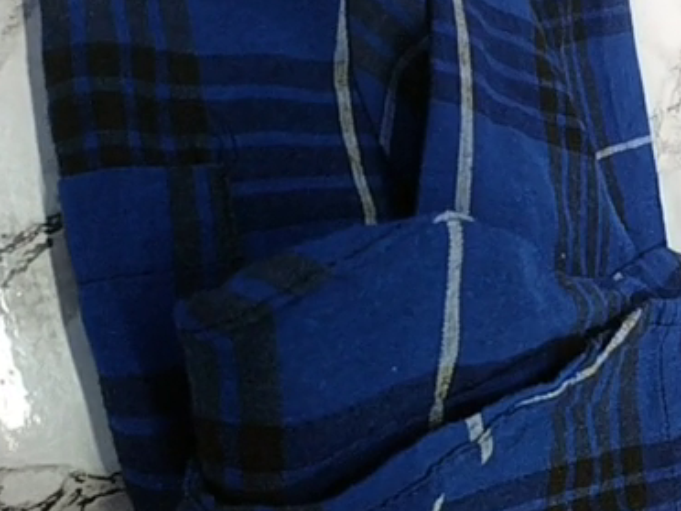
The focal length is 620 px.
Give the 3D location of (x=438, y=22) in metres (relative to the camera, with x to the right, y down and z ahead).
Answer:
(0.023, -0.055, 0.138)

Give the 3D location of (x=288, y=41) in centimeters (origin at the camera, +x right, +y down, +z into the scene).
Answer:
(-1.1, -4.7, 13.0)

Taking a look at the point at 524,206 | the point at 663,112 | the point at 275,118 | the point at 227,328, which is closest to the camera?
the point at 227,328

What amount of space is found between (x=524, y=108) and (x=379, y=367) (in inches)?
3.61

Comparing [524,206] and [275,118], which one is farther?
[524,206]

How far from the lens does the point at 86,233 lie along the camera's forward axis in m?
0.10

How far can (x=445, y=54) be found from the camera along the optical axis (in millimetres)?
137

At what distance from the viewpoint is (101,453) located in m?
0.12

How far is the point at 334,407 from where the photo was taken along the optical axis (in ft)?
0.33

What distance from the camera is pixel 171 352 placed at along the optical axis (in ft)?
0.35

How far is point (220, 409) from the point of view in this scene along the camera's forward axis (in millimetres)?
95

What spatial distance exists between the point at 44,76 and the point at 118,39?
0.051ft

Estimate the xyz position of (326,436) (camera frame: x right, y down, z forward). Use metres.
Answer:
(-0.002, 0.030, 0.098)

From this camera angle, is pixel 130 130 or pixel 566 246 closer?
pixel 130 130

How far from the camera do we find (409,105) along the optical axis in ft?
0.47

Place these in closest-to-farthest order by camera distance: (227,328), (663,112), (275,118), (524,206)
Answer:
(227,328) < (275,118) < (524,206) < (663,112)

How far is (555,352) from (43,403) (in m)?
0.11

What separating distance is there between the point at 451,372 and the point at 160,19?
0.09 m

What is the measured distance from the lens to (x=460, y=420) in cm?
11.4

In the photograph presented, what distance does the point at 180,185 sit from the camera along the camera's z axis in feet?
0.36

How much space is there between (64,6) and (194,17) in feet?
0.09

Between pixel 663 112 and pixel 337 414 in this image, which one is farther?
pixel 663 112

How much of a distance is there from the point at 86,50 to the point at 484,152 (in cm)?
9.0
